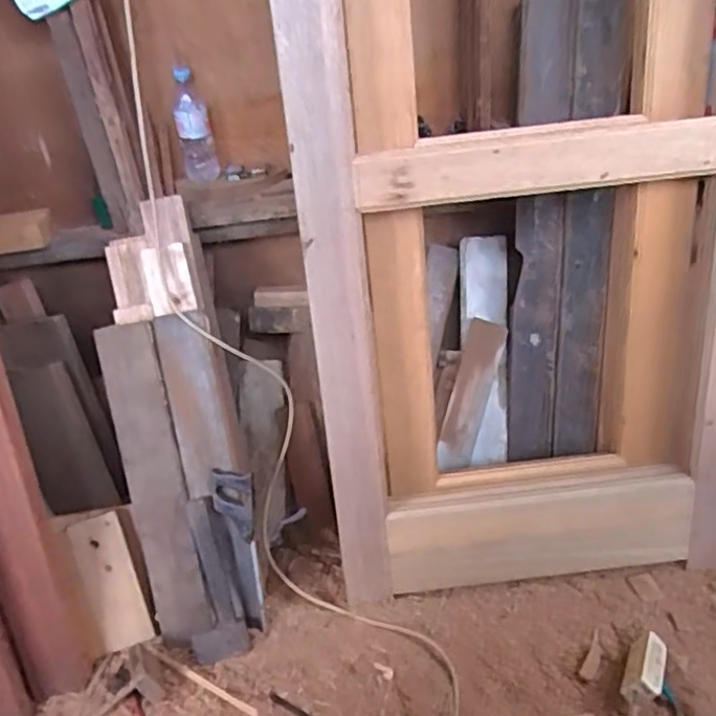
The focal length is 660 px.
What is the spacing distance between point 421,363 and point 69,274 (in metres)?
0.820

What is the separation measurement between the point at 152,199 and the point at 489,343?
0.818 metres

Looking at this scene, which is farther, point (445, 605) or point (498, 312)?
point (498, 312)

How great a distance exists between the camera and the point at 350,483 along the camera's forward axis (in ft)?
4.342

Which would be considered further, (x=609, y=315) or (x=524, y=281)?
(x=524, y=281)

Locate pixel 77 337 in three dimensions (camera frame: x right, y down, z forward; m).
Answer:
(-0.629, -0.046, 1.482)

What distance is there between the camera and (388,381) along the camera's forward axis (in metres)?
1.356

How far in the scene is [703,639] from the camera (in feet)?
4.153

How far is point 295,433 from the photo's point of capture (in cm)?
158.9

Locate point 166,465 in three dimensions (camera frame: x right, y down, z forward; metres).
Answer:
(-0.389, 0.219, 1.344)

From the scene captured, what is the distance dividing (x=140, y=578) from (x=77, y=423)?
387mm

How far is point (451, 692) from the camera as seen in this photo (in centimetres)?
120.9

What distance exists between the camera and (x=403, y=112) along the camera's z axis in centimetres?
112.0

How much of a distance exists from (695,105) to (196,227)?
40.63 inches

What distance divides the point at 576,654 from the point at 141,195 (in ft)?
4.102

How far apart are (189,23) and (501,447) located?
45.46 inches

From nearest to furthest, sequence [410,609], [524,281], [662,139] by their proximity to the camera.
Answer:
[662,139]
[410,609]
[524,281]

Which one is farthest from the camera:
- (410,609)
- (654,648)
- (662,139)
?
(410,609)

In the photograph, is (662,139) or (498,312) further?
(498,312)

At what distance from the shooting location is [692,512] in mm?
1343

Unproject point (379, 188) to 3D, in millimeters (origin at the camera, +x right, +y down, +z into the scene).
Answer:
(35, -276, 1078)

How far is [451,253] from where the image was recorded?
156.9cm

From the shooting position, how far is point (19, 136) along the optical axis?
1400mm
